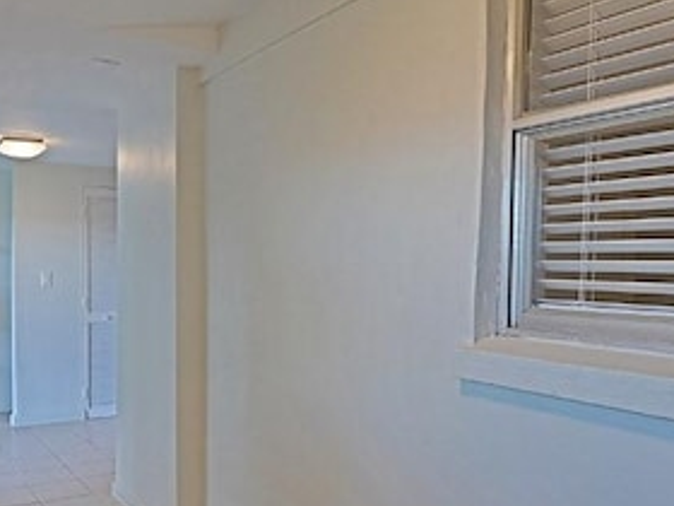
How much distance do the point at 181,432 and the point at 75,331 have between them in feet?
10.7

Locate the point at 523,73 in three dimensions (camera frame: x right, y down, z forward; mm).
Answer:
(432, -419, 1787)

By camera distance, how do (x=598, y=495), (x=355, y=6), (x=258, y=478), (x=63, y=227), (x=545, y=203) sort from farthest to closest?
1. (x=63, y=227)
2. (x=258, y=478)
3. (x=355, y=6)
4. (x=545, y=203)
5. (x=598, y=495)

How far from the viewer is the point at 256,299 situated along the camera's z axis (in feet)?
8.86

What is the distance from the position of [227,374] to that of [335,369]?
0.81 m

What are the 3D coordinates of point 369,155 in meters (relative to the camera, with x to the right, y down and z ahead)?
(0.08, -0.27, 2.10)

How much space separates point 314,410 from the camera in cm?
234

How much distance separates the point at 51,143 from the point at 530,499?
13.7 feet

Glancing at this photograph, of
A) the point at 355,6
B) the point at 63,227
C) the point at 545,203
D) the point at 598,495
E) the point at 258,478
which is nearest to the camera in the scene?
the point at 598,495

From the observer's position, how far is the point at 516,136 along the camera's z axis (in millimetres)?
1762

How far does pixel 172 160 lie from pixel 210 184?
0.23 meters

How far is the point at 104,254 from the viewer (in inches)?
239

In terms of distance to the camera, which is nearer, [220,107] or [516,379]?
[516,379]

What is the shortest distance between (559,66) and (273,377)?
1.41 metres

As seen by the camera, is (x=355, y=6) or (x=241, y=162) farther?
(x=241, y=162)

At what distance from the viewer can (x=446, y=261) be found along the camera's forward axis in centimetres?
185

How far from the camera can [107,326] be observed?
6061 mm

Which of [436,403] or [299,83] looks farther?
[299,83]

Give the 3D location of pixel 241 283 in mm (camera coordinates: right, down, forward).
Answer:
(-383, 123, 2805)

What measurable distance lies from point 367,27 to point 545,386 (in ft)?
3.71

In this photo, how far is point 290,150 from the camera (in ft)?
8.13

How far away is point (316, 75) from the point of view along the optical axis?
2.33 meters

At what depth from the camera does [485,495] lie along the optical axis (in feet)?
5.67
